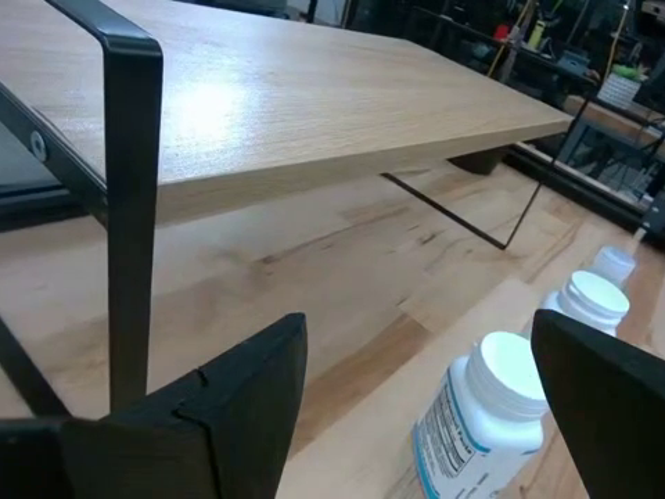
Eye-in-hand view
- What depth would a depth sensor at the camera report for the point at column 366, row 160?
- I'd say 16.7 cm.
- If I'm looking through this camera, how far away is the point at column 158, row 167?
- The depth is 10.5 cm.
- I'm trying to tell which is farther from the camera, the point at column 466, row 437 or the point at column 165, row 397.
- The point at column 466, row 437, I'd say.
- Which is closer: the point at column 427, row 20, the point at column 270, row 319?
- Closer: the point at column 270, row 319
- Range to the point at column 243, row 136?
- 14.6 cm.
